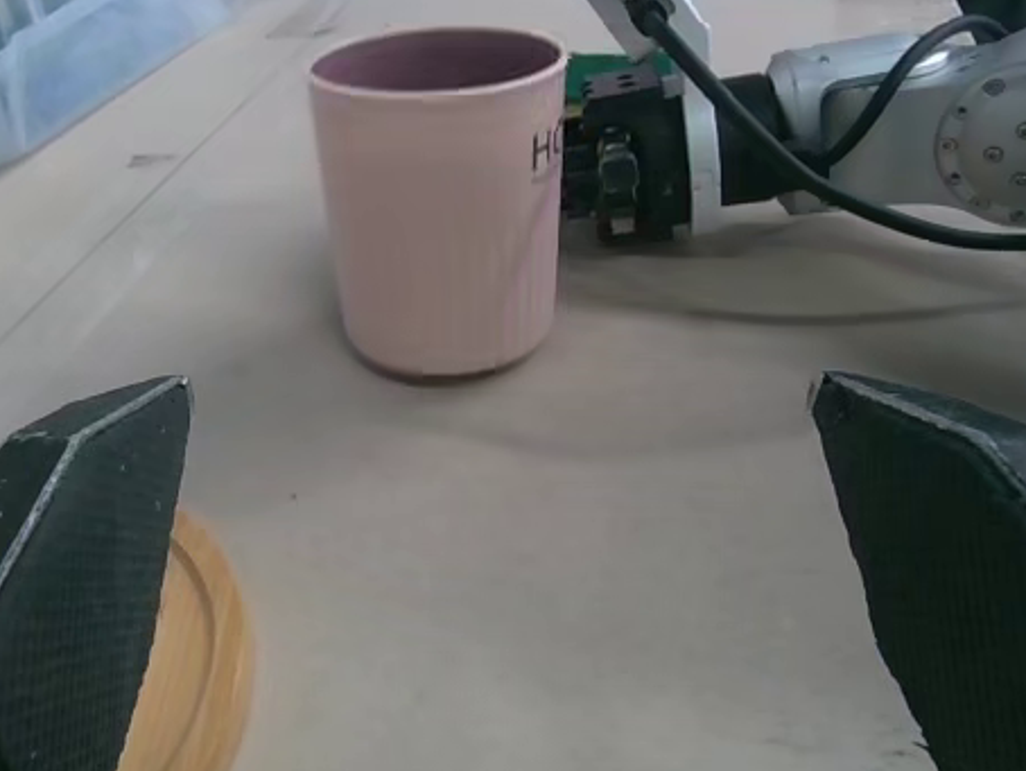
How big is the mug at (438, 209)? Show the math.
True span ≈ 11.6 cm
Edge pixels: (438, 28), (438, 376)
Span in the image = 376 − 28 = 348 px
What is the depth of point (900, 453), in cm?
8.3
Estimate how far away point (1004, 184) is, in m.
0.283
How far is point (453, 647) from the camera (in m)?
0.220
